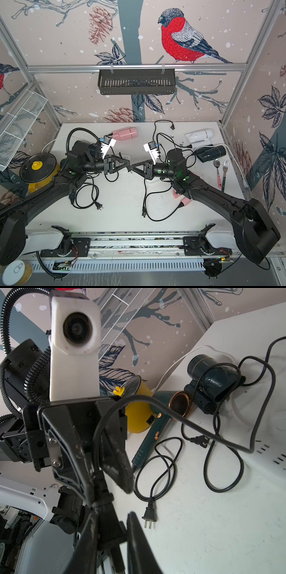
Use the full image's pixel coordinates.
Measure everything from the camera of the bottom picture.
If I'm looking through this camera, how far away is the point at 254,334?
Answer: The z-distance from the camera to the point at 254,334 is 494 millimetres.
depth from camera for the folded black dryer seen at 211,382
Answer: The depth of the folded black dryer seen at 211,382 is 423 millimetres.
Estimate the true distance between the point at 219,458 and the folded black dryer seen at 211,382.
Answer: From the point at 219,458 to the folded black dryer seen at 211,382 it is 172 millimetres.
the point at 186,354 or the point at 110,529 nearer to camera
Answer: Between the point at 186,354 and the point at 110,529, the lens is nearest to the point at 110,529.
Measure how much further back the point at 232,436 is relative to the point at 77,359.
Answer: Along the optical axis, the point at 232,436 is offset behind the point at 77,359 by 238 millimetres.
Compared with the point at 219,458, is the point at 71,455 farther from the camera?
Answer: No.
